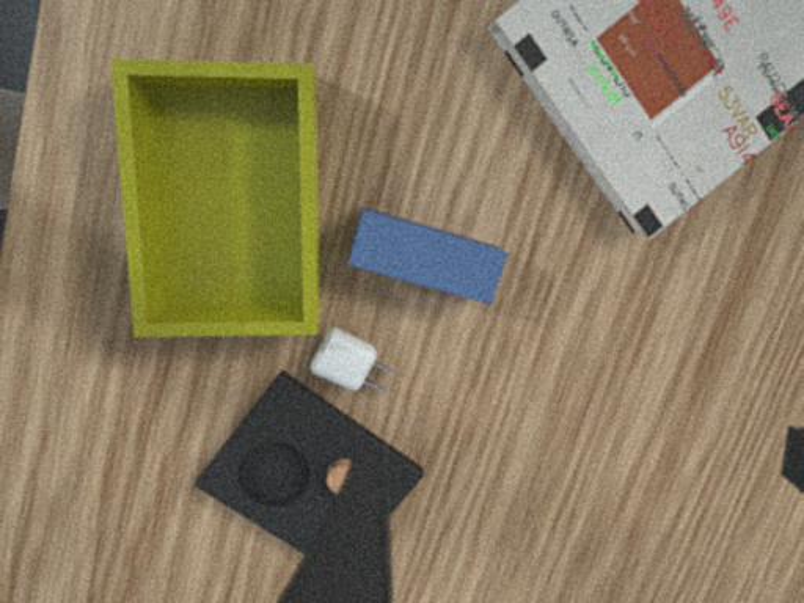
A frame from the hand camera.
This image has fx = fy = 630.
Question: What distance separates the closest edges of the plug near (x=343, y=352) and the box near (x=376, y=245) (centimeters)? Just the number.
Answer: 4.3

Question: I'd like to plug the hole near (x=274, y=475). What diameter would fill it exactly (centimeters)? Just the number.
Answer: 4.5

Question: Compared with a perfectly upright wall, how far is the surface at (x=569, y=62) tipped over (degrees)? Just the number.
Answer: 90

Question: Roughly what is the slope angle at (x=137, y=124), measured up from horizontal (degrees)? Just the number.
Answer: 89

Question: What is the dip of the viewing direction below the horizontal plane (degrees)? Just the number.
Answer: 76

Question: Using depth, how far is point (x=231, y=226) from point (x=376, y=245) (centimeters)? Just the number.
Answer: 8.7

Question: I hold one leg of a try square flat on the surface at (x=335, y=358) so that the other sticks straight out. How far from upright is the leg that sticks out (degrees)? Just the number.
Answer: 0

